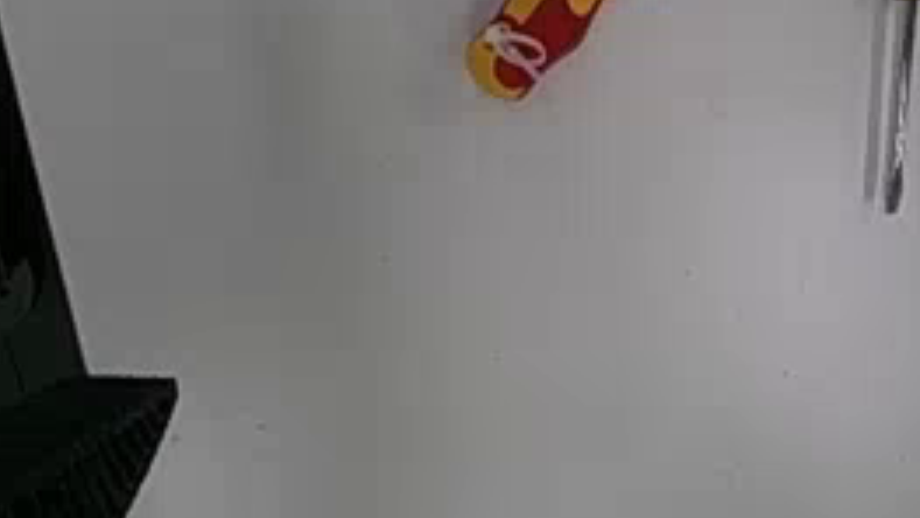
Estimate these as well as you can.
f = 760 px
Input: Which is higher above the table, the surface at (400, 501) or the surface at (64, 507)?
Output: The surface at (64, 507) is higher.
